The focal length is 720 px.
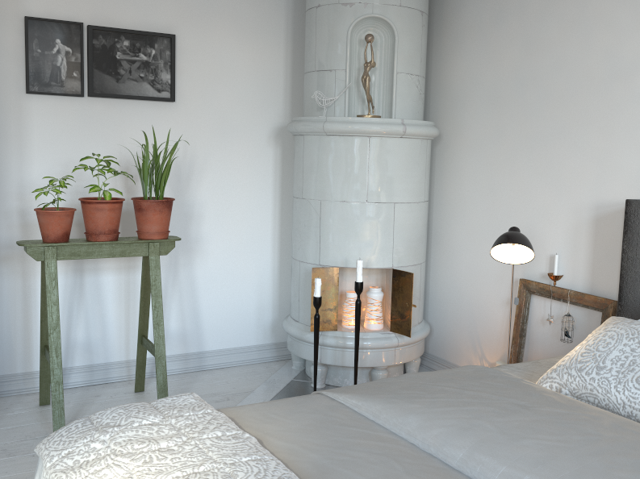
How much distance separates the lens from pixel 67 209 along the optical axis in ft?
10.1

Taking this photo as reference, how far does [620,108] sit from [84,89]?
240cm

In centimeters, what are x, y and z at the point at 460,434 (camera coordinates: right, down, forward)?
(30, 42, 153)

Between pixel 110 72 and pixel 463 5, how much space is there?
1775 mm

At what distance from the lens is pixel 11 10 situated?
3.26 metres

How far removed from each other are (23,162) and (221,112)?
995 mm

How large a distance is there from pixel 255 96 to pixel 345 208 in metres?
0.90

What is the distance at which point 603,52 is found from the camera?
2.84 metres

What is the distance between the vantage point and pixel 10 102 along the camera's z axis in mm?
3299

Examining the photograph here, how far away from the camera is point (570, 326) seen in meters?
3.05

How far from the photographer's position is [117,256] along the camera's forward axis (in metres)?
3.11

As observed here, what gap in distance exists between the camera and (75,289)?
354 cm

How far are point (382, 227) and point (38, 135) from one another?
166cm

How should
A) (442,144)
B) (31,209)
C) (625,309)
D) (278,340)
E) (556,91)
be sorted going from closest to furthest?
(625,309) < (556,91) < (31,209) < (442,144) < (278,340)

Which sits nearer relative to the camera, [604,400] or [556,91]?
[604,400]

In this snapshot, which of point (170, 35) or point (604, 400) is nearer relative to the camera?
point (604, 400)

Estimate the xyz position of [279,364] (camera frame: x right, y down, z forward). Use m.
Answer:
(-0.22, 0.69, 3.97)

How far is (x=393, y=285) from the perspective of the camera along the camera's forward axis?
3463mm

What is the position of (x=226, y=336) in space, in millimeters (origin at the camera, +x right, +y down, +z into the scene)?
(-511, 532, 3944)

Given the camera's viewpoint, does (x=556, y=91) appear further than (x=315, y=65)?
No

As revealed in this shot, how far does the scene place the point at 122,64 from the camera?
349 cm

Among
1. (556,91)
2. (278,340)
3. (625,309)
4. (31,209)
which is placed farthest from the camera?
(278,340)

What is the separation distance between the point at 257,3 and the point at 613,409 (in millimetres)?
2825
